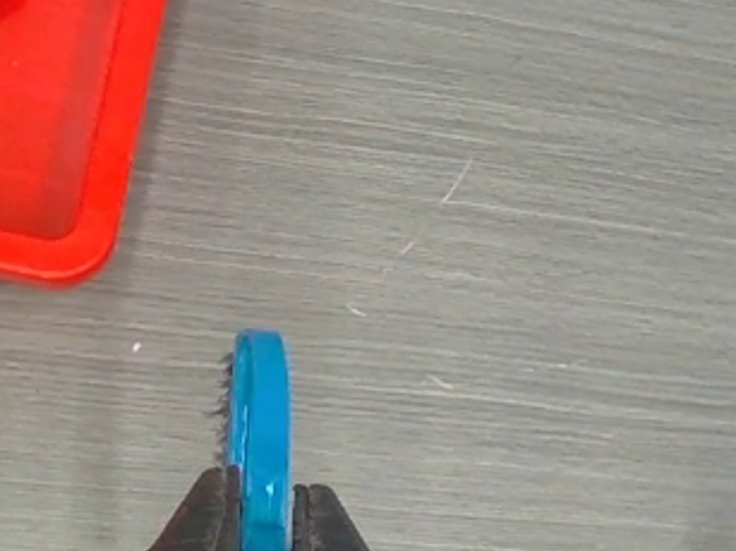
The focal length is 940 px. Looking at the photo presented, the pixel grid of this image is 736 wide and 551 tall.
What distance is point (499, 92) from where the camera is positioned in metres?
0.461

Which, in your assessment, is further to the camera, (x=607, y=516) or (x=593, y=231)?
(x=593, y=231)

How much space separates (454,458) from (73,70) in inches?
9.21

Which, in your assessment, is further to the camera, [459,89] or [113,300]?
[459,89]

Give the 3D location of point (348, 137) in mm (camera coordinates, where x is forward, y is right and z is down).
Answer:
(433, -10, -61)

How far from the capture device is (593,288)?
44.4 centimetres

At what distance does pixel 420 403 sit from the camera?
40.5 centimetres

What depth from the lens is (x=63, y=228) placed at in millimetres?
384

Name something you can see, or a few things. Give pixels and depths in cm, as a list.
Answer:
- table (595, 338): 43.7 cm
- thin blue brush (262, 398): 12.7 cm

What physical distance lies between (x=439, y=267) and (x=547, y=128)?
3.58 inches

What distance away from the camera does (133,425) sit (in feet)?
1.214

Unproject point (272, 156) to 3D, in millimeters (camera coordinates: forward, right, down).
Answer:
(420, -43, -51)

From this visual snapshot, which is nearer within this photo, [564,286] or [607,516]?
[607,516]

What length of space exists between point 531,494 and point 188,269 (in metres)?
0.176

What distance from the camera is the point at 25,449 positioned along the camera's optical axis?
35.6 centimetres

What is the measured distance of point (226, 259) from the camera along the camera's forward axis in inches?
15.79

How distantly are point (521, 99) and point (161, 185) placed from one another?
17.6 centimetres

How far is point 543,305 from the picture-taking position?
434mm
